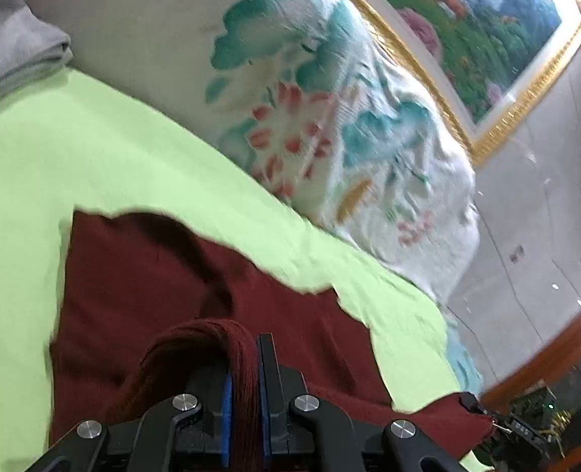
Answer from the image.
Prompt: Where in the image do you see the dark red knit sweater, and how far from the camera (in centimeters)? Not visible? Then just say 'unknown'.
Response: (160, 285), 29cm

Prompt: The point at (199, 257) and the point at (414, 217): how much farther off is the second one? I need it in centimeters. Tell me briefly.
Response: Approximately 48cm.

